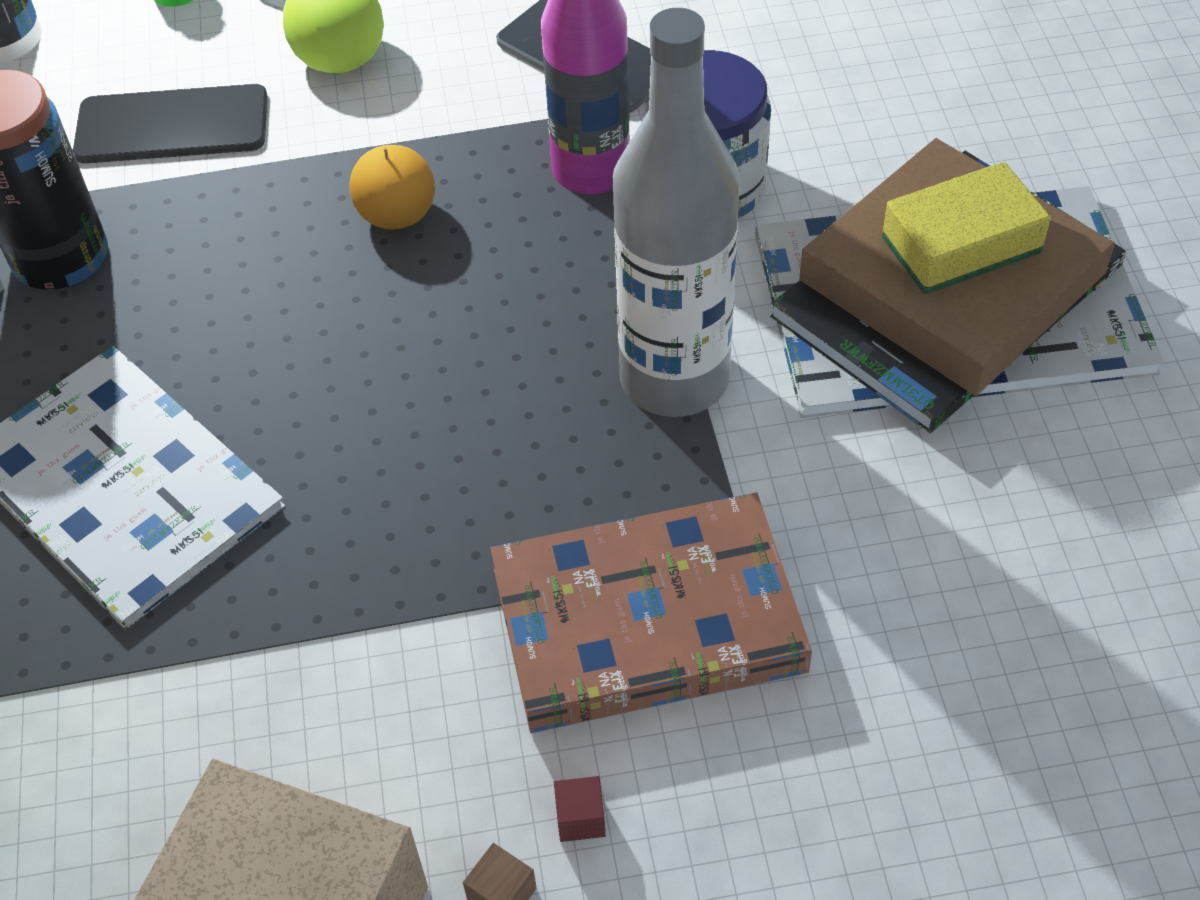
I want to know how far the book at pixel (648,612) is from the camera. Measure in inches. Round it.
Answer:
40 inches
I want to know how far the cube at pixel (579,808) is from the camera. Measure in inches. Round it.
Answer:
37 inches
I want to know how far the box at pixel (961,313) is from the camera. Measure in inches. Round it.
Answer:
43 inches
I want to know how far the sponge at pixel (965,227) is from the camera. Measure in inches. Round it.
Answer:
43 inches
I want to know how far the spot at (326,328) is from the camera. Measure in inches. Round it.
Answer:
47 inches
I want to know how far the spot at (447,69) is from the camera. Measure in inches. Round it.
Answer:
53 inches
